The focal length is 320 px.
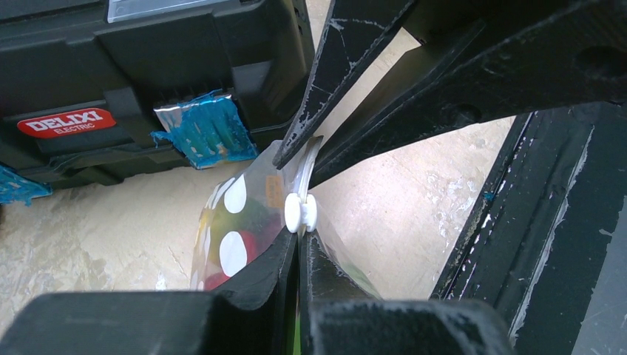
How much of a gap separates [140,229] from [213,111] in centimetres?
20.6

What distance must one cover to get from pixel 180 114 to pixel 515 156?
0.359 m

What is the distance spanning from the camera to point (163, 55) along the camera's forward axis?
0.229 m

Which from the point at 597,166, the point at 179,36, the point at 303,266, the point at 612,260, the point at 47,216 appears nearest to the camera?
the point at 303,266

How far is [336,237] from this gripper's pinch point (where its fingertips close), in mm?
209

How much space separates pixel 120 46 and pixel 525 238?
0.400m

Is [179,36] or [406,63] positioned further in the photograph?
[179,36]

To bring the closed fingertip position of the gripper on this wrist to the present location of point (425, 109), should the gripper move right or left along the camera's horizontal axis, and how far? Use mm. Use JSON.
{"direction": "right", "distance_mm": 36}

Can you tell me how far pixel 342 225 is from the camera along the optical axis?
1.173ft

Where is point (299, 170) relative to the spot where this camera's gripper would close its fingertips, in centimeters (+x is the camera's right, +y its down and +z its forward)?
(0.0, -2.8, -1.9)

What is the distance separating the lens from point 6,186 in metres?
0.302

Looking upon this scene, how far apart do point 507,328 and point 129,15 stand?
0.406m

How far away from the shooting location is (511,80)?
0.067 meters

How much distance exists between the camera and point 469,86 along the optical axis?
0.243ft

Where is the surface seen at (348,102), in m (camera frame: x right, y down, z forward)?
(0.040, -0.099, 0.413)

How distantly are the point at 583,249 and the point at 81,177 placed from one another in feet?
1.810

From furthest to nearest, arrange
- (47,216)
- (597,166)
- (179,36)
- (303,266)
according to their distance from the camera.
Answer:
(47,216) > (597,166) > (179,36) > (303,266)

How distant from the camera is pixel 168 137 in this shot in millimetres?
260

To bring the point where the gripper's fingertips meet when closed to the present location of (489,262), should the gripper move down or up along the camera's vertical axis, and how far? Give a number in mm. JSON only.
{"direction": "down", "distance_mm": 62}

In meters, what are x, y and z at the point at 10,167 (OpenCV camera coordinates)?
(-0.279, -0.010, 0.287)

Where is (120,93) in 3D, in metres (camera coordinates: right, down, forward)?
(-0.151, -0.065, 0.242)

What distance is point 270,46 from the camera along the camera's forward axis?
230mm

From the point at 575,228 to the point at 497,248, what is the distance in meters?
0.082

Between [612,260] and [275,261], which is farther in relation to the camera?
[612,260]

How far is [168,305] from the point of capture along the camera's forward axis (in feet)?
0.104

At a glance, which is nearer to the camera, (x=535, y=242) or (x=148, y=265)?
(x=535, y=242)

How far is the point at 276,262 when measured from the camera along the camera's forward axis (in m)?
0.097
